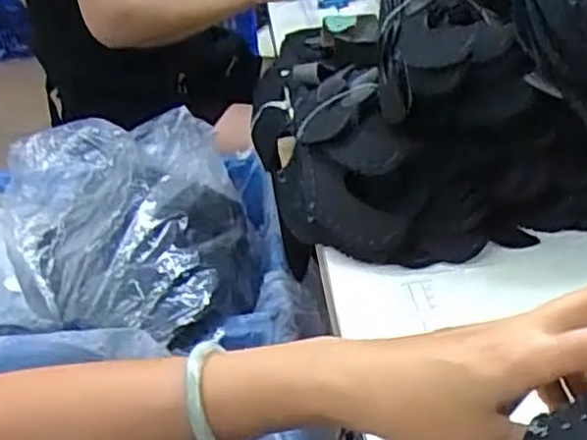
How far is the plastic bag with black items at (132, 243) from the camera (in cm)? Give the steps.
Endpoints: (4, 227), (249, 227)
True span ≈ 27.1 cm
Apparent span = 249 - 4 = 245 px
Focal length ≈ 720 px
Distance = focal length × true span / apparent span = 720 × 27.1 / 245 = 79.6 cm
